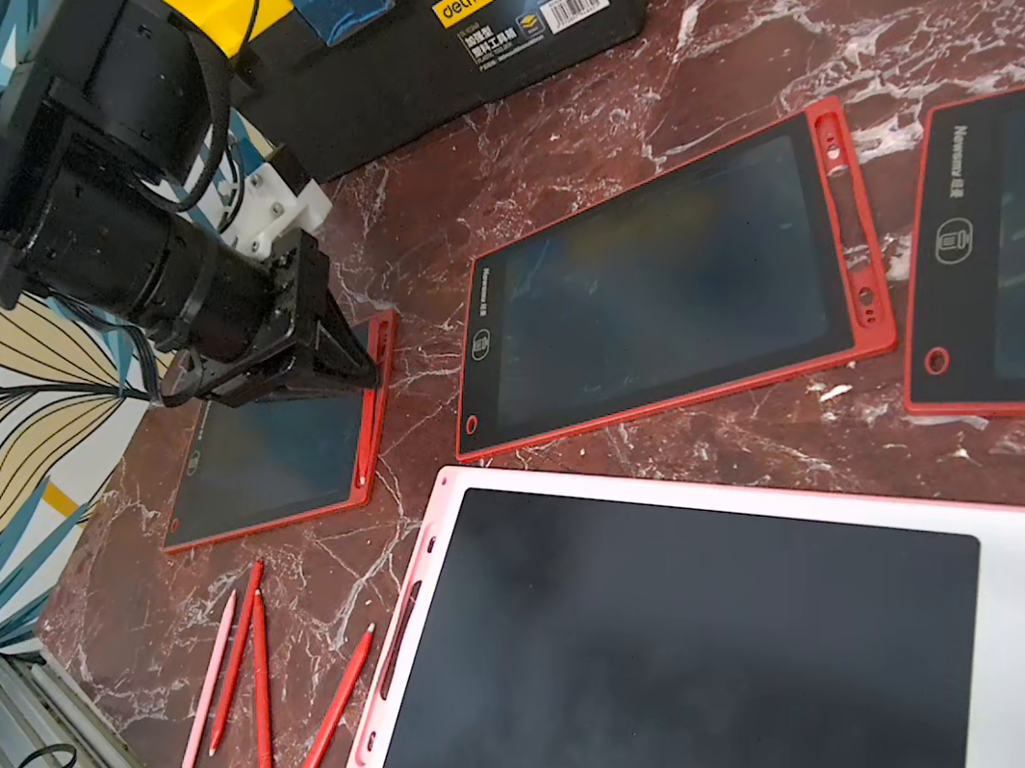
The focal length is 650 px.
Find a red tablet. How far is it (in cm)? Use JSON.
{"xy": [695, 293], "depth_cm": 32.9}
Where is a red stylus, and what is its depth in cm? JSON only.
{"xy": [354, 669], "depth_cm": 35.9}
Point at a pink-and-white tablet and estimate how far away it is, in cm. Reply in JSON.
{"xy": [676, 669], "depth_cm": 26.3}
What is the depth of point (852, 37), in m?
0.339
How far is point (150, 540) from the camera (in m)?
0.544
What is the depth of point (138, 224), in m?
0.297
